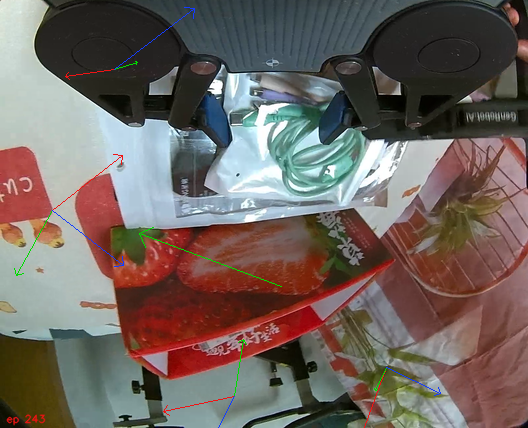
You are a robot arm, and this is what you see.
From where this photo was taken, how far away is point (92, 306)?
Approx. 27.7 cm
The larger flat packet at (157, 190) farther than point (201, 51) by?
Approx. 14.0 cm
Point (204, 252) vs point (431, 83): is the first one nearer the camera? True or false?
False
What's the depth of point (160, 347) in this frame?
Approx. 14.3 cm
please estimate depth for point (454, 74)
Approx. 4.7 cm
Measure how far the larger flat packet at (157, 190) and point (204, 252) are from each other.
Approx. 7.3 cm
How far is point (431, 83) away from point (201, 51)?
Approx. 6.3 cm
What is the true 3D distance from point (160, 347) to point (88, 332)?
Approx. 39.0 cm
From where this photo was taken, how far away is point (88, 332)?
Approx. 33.6 cm
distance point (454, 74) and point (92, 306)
Approx. 45.4 cm
